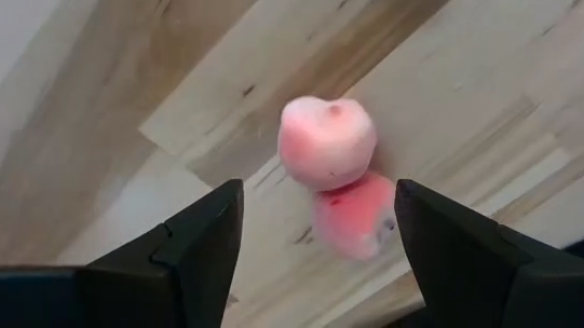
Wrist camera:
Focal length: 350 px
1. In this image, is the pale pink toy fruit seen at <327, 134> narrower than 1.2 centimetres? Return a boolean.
False
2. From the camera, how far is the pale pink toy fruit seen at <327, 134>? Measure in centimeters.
10.6 centimetres.
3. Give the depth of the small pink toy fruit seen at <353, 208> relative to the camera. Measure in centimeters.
11.7 centimetres.
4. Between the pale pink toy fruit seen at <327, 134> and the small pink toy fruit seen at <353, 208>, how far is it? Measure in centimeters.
2.9 centimetres.
